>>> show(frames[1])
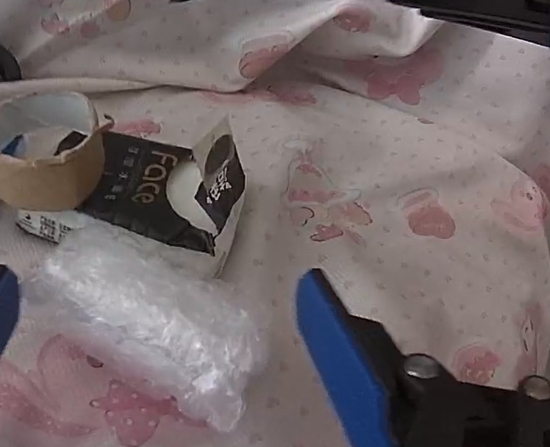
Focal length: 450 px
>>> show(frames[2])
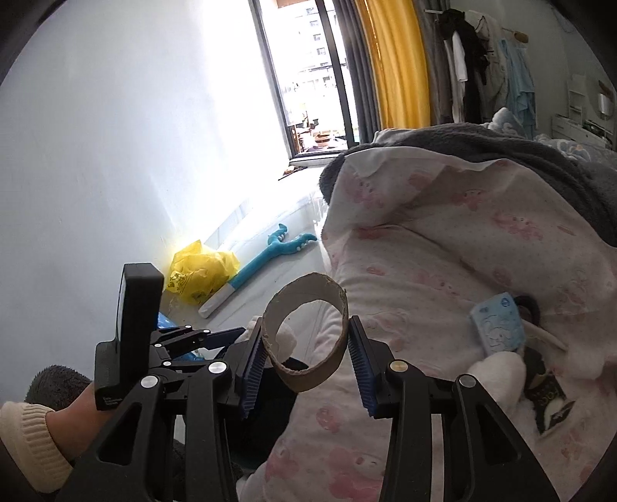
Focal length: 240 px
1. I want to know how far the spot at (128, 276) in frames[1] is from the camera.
11 centimetres.
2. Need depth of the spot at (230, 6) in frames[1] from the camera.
24 centimetres.
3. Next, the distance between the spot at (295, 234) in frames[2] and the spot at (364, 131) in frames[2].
109 centimetres.
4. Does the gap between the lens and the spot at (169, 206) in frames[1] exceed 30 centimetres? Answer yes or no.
No.
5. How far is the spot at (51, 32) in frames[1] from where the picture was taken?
19 centimetres.
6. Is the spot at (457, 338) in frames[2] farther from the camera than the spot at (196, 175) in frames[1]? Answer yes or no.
Yes.
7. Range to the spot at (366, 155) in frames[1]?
25 centimetres.
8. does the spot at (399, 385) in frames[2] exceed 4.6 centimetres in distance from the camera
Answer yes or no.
Yes.
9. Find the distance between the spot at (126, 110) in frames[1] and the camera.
22 centimetres.
